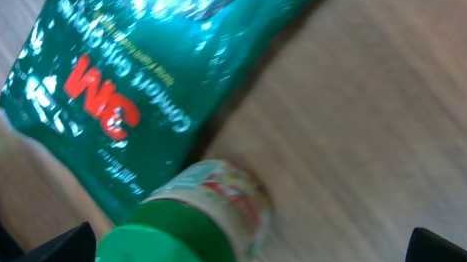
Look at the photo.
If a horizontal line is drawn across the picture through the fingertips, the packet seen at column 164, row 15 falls above it.
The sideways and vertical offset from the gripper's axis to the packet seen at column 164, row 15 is 5 cm left and 5 cm up.
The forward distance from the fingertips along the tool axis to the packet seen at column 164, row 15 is 12 cm.
